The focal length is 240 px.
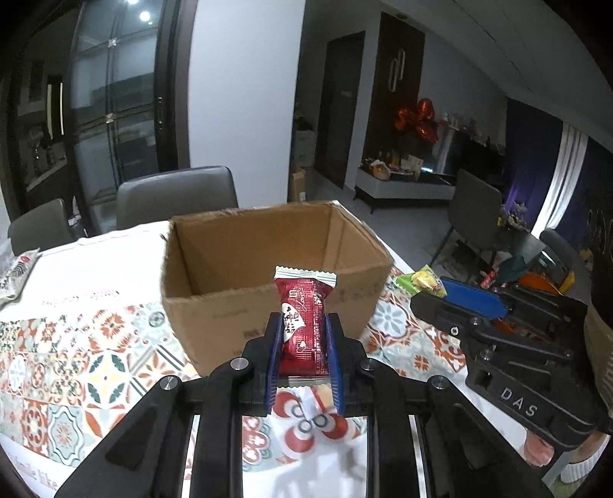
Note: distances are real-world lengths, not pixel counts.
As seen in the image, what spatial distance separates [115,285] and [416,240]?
224.5cm

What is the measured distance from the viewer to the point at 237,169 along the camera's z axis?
49.82 inches

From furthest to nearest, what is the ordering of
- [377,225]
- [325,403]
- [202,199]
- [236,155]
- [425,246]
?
[377,225]
[425,246]
[236,155]
[202,199]
[325,403]

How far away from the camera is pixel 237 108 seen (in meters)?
1.040

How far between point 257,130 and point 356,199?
1708mm

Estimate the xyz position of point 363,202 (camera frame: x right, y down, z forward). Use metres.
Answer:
(0.680, -0.671, 2.588)

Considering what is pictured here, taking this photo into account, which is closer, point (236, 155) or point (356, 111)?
point (236, 155)

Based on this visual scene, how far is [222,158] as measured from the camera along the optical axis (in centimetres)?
118.8

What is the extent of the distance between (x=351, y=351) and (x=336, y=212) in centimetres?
26.6

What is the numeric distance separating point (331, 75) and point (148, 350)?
3.534 meters

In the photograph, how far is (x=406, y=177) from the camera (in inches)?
88.40

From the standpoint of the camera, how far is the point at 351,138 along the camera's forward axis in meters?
2.468

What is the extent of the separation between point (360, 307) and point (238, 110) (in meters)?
1.239

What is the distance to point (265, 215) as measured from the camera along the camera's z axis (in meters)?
0.309

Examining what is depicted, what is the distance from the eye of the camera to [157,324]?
0.309m

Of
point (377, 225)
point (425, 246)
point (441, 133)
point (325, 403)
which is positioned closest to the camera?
point (325, 403)

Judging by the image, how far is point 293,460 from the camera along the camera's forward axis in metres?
0.189

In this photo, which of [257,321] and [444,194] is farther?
[444,194]

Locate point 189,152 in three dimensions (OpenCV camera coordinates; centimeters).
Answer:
(-62.7, -59.3, 108.8)

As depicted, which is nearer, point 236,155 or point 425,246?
point 236,155

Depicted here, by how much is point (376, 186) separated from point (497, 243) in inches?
51.23

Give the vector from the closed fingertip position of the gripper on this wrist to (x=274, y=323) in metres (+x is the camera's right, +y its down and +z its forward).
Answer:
(-0.014, -0.005, -0.021)

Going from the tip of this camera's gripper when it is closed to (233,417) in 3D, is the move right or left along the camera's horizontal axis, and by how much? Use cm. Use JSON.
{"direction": "left", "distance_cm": 2.0}

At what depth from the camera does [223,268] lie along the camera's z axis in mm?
336

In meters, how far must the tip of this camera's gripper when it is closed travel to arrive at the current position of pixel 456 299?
0.107

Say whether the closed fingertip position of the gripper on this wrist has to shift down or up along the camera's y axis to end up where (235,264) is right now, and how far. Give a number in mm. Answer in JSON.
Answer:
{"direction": "up", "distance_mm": 29}

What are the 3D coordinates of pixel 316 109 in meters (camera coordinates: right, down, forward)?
(0.196, -2.276, 3.021)
